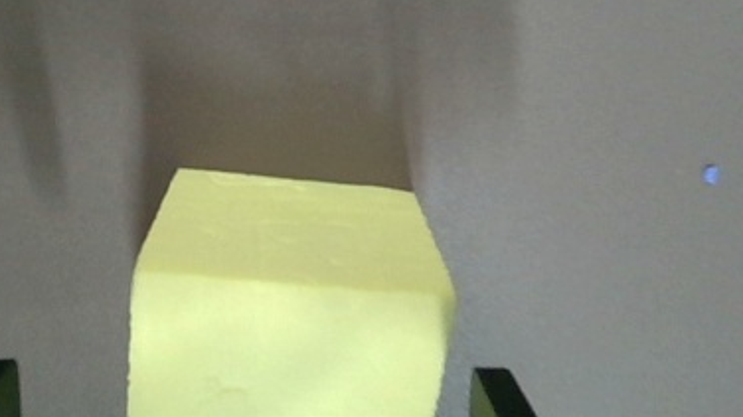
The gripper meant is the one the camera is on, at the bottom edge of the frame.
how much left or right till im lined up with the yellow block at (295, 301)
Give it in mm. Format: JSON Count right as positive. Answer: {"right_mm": 10}
